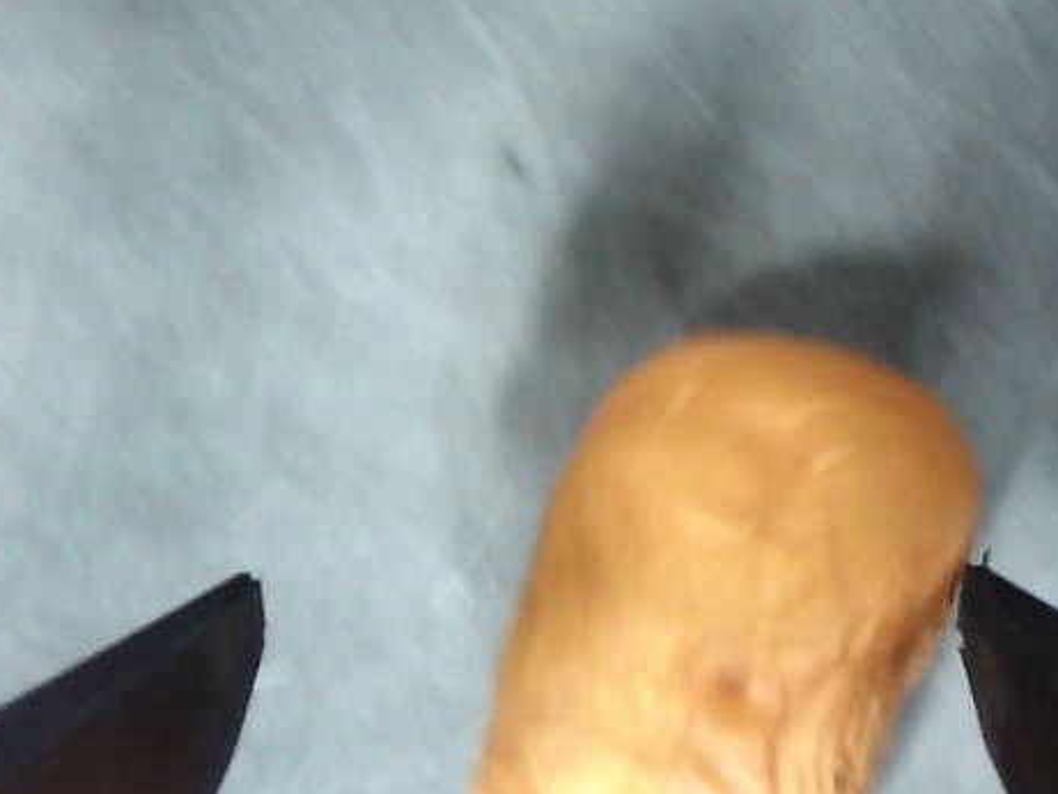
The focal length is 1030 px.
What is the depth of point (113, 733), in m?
0.092
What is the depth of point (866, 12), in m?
0.135
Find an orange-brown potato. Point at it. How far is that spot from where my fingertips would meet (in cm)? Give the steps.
Where the fingertips would meet: at (618, 605), depth ≈ 12.3 cm
Orange-brown potato: at (728, 618), depth ≈ 10.9 cm
Ahead = object depth - fingertip depth = 10.9 - 12.3 = -1.4 cm
Right of the fingertips ≈ 1.1 cm
Down from the fingertips ≈ -0.2 cm
Distance = √(ahead² + right² + down²) = √((-1.4)² + 1.1² + (-0.2)²) = 1.8 cm
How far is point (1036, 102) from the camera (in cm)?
13.3
